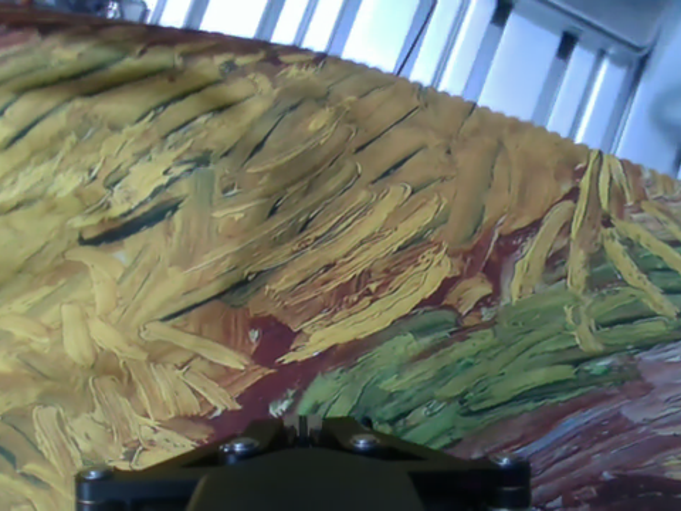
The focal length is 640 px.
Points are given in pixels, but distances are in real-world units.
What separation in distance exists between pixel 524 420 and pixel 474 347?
0.045 m

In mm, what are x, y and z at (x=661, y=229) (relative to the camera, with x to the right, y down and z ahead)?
(173, -14, 353)

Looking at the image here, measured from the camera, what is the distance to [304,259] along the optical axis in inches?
13.51

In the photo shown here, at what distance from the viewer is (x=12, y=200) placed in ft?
1.106

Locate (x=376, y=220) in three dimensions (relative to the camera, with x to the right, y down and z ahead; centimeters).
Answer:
(2.0, -1.9, 34.7)

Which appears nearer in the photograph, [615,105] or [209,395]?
[209,395]

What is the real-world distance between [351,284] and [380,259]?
21 mm

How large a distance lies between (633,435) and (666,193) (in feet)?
0.426

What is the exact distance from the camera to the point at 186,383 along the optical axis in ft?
1.105

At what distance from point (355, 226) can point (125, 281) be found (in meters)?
0.126

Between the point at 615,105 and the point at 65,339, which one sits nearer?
the point at 65,339

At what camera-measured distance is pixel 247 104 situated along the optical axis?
0.344 m

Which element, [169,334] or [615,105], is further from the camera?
[615,105]

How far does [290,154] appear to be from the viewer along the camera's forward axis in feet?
1.123

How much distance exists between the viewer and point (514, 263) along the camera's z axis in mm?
349

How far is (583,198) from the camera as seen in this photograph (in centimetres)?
35.3

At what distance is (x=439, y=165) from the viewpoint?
1.153 ft

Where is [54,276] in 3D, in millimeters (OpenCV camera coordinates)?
(-152, 11, 336)

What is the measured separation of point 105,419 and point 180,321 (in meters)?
0.065

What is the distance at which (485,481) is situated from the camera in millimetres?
115

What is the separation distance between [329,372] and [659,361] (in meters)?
0.174
